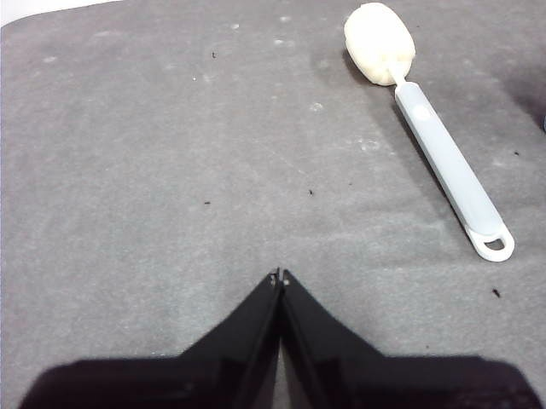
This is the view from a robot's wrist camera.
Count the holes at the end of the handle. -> One
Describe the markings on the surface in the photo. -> It is mottled, with scattered small dark specks and faint pale scuffs.
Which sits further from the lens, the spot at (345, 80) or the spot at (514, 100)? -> Probably the spot at (345, 80).
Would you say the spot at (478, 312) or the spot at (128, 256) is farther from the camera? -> The spot at (128, 256) is farther.
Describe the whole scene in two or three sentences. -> A worn grey surface fills most of the view, with a tool that has a pale handle and a rounded cream head lying at the upper right. The dark gripper reaches in from the bottom edge, and a bit of a dark object or shadow shows at the right edge.
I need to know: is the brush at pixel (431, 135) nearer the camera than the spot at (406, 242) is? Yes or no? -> No.
